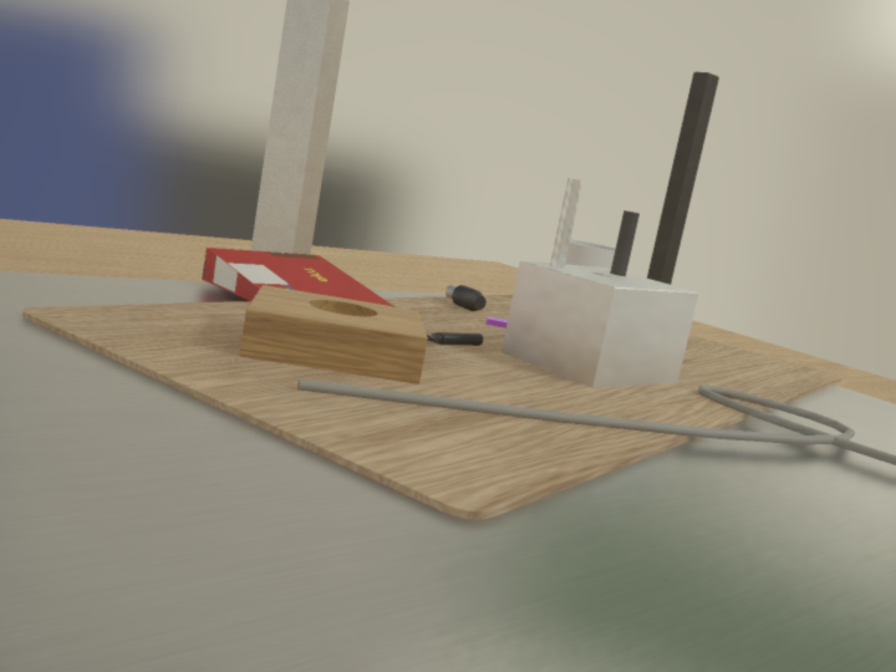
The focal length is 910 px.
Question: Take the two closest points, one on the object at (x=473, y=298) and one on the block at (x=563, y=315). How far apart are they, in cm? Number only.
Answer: 9.2

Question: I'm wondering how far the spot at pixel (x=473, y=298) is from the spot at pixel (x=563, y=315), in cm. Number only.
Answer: 15.1

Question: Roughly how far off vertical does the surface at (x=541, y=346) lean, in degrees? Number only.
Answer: 0

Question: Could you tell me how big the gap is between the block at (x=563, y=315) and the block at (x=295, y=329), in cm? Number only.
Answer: 6.3

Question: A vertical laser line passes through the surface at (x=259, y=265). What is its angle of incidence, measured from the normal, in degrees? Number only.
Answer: 10

